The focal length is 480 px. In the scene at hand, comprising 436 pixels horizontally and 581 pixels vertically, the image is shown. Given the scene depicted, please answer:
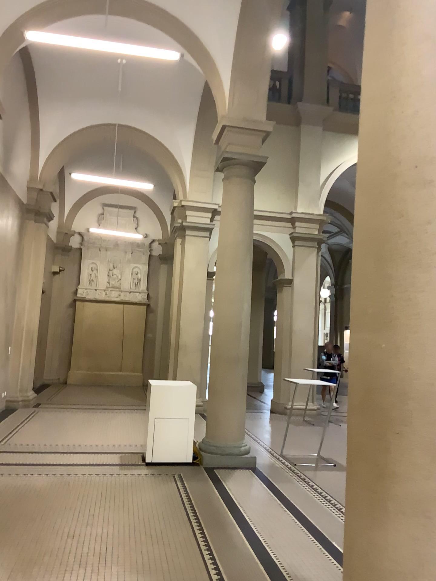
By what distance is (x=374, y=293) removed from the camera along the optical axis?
2.52 meters

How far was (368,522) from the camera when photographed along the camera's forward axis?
236 centimetres

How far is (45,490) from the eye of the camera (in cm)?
458

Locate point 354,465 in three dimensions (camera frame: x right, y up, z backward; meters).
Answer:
(0.69, -0.92, -2.44)

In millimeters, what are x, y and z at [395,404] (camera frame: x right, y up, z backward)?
(872, -587, -2365)

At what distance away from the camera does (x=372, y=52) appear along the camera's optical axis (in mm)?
2697

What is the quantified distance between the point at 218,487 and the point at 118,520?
1210mm

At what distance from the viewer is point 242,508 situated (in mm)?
4504

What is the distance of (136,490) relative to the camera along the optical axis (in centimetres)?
478

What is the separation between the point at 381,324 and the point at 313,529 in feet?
8.28

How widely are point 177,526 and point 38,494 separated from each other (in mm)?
1373

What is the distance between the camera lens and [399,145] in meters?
2.52

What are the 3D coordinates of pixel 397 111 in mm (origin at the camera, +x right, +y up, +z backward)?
(955, 917, -2557)

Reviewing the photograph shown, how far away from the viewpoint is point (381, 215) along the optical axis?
8.32 ft

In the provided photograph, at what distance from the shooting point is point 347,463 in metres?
2.48
